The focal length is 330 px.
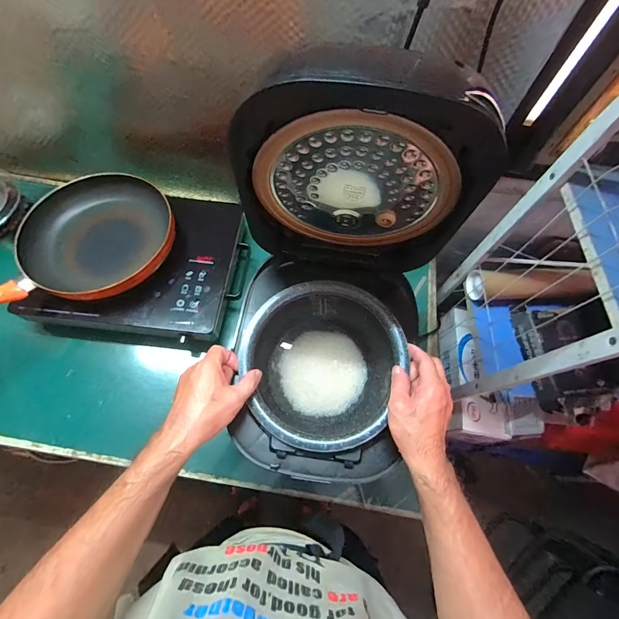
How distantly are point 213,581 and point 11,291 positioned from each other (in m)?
0.586

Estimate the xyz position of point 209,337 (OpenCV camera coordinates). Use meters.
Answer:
(-0.193, 0.054, 0.643)

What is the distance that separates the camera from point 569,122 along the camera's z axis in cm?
53.8

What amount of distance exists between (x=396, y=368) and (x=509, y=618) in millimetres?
254

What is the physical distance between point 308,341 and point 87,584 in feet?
1.286

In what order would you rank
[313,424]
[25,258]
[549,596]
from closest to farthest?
[313,424]
[25,258]
[549,596]

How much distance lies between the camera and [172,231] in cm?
65.4

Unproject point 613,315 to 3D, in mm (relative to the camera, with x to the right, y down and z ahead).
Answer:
(381, 7, 412)

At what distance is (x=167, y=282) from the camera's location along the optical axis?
0.671 meters

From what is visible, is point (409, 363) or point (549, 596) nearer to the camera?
point (409, 363)

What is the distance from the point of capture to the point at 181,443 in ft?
1.188

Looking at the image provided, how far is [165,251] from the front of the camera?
640 millimetres

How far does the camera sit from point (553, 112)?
1.764 ft

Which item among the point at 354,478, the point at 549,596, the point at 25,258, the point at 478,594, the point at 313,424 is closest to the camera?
the point at 478,594

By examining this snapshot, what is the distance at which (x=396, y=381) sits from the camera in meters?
0.431

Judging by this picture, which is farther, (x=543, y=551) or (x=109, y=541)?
(x=543, y=551)

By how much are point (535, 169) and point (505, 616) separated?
665 mm

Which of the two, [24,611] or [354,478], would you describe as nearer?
[24,611]

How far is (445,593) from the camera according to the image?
34.5 cm

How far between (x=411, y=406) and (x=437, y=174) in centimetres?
25.9

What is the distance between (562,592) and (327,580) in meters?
1.265

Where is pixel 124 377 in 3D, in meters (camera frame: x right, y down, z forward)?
(-0.364, 0.132, 0.659)

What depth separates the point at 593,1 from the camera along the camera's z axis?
1.413ft
